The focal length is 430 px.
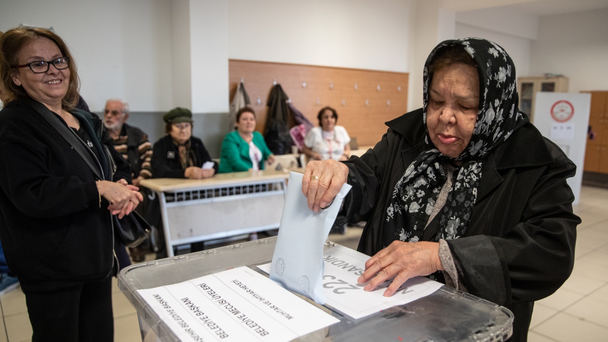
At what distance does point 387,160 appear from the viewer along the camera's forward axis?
1.22 meters

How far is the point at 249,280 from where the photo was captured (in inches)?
34.2

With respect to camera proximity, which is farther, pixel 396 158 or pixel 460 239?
pixel 396 158

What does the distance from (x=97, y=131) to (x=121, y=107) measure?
103 inches

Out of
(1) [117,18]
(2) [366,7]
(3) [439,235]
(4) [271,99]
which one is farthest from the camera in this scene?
(2) [366,7]

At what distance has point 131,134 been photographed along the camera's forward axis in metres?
4.17

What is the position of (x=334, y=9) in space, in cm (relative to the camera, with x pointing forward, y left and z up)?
(646, -45, 243)

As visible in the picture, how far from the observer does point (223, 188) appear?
3693mm

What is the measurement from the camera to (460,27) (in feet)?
26.9

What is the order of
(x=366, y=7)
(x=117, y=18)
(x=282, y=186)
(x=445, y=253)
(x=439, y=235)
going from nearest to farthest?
(x=445, y=253) → (x=439, y=235) → (x=282, y=186) → (x=117, y=18) → (x=366, y=7)

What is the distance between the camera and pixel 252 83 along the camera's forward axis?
5660mm

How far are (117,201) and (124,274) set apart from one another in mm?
776

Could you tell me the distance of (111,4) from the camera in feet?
15.6

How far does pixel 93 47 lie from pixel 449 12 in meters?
5.46

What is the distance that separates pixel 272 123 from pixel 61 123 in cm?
411

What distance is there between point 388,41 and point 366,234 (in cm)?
664

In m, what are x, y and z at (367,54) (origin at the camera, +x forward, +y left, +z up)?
(6.98, -1.03, 1.89)

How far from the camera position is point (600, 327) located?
2768 mm

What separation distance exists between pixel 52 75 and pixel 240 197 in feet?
7.39

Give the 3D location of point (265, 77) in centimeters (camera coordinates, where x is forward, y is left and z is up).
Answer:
(578, 51, 126)

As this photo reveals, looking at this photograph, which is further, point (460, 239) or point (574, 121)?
point (574, 121)

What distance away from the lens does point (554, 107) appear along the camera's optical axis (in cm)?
641

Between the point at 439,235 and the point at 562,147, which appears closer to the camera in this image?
the point at 439,235
